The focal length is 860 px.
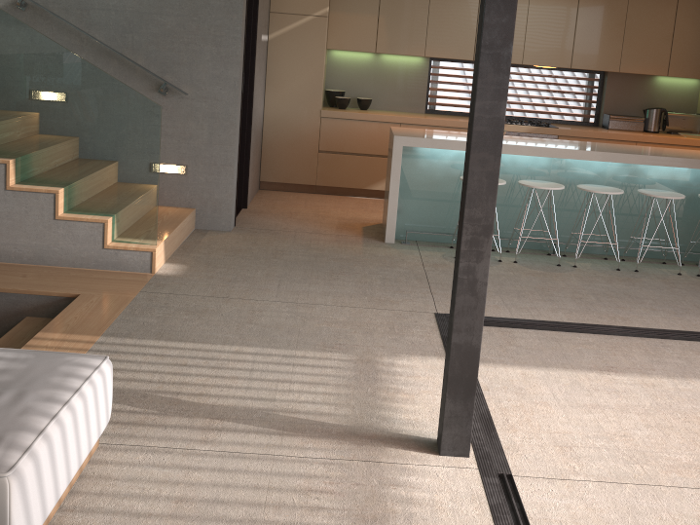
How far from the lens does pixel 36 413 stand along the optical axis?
9.03 ft

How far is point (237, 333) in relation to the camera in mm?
4789

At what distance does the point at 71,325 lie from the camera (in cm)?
472

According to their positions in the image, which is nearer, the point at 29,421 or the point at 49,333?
the point at 29,421

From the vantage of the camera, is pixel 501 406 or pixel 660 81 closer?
pixel 501 406

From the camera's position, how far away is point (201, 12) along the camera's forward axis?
265 inches

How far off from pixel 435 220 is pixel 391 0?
287cm

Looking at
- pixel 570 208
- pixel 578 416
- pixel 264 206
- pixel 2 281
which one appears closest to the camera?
pixel 578 416

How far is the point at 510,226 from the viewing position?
7.31m

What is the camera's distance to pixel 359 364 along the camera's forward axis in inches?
176

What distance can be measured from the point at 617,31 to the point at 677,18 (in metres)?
0.64

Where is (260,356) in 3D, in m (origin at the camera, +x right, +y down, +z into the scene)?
(-0.46, 0.48, 4.48)

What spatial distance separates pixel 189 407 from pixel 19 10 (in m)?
4.36

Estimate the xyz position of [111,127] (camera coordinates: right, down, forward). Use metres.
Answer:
(-1.57, -0.89, 5.64)

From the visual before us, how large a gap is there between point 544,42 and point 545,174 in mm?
2412

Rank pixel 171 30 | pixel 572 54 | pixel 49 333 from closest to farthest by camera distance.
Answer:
pixel 49 333 < pixel 171 30 < pixel 572 54

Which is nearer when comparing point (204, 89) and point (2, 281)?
point (2, 281)

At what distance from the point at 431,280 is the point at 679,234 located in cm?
254

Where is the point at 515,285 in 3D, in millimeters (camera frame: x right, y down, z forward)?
(1187, 165, 6178)

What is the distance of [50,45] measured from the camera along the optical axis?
18.1 feet

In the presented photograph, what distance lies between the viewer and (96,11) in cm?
673

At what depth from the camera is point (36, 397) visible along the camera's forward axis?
287 centimetres

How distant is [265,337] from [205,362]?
49 cm
